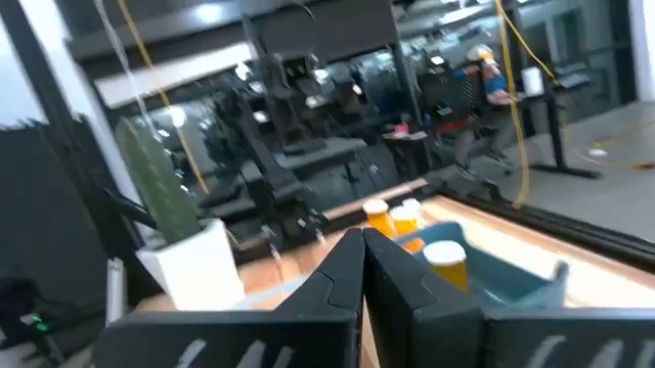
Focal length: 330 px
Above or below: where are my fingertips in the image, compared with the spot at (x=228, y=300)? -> The fingertips appear above the spot at (x=228, y=300) in the image.
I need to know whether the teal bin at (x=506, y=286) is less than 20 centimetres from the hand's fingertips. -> no
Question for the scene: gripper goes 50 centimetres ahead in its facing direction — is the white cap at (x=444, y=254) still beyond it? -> no
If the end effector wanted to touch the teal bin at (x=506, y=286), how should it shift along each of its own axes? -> Move the gripper 18.5 centimetres to the right, 18.9 centimetres down and 22.1 centimetres forward.
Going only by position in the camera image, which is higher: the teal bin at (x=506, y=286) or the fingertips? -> The fingertips are higher in the camera image.
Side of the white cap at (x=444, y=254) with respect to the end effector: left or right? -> For the white cap at (x=444, y=254), it's right.
